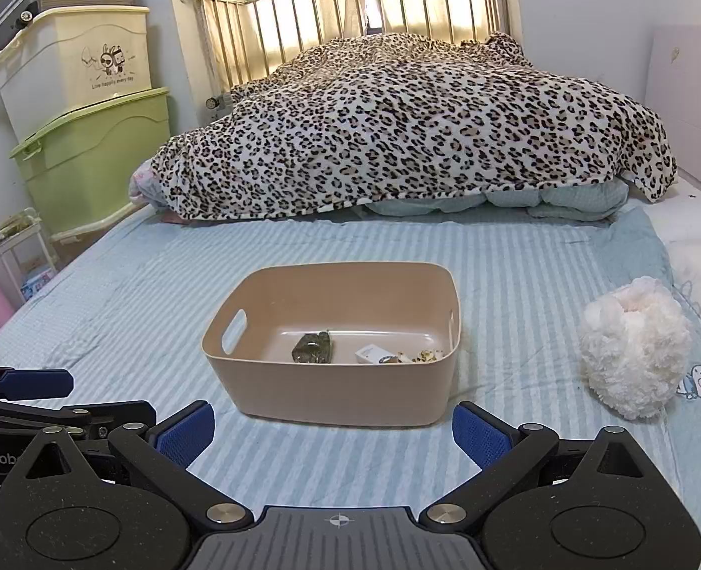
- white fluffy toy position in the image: (633, 346)
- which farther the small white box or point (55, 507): The small white box
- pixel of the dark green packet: (312, 348)
